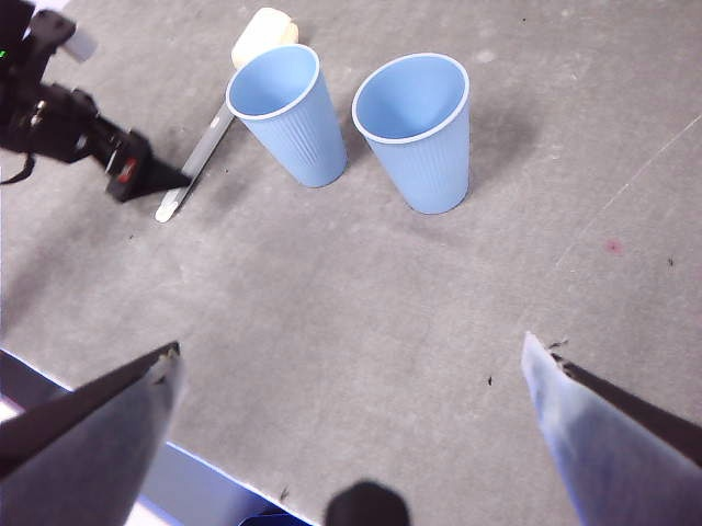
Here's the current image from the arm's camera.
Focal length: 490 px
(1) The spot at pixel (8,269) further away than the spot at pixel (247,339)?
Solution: yes
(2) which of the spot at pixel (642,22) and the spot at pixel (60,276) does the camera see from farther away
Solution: the spot at pixel (60,276)
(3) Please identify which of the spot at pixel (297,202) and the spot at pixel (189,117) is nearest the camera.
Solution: the spot at pixel (297,202)
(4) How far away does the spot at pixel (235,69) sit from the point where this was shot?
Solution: 60.8 cm
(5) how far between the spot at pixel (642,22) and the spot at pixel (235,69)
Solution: 43.8 cm
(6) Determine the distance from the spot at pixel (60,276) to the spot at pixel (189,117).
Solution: 22.8 cm
